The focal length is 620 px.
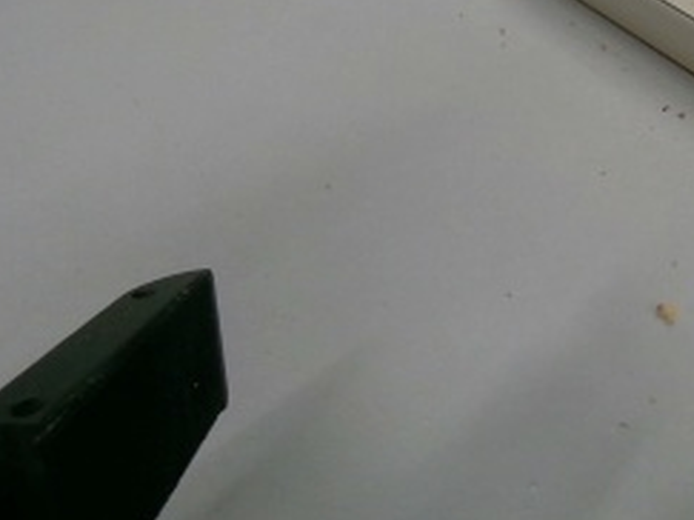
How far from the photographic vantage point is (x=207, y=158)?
16.0cm

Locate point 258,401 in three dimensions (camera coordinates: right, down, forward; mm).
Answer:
(-17, 27, 124)

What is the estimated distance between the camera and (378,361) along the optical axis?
12.6 centimetres

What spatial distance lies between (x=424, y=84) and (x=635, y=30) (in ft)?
0.22

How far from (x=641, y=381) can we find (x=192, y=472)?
3.47 inches

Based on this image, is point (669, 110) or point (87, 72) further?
point (87, 72)

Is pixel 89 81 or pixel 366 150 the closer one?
pixel 366 150

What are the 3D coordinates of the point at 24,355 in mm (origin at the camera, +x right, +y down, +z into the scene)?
(-63, 19, 134)

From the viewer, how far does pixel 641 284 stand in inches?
5.15

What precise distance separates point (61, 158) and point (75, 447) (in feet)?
0.38

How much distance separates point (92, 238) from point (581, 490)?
117 millimetres

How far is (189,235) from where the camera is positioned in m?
0.15

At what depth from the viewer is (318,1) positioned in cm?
19.4

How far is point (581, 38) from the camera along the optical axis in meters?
0.18

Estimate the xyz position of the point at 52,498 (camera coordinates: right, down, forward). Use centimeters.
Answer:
(-2.7, 2.2, 6.1)

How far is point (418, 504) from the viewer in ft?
0.36

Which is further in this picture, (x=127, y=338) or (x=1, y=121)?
(x=1, y=121)

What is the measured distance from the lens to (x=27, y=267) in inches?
5.76

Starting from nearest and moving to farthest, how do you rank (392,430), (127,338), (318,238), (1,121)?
(127,338) → (392,430) → (318,238) → (1,121)

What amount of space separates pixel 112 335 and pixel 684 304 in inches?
4.46

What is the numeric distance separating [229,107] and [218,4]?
0.151 feet

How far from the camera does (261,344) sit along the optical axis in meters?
0.13

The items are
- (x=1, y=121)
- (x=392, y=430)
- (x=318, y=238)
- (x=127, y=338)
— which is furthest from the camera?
(x=1, y=121)
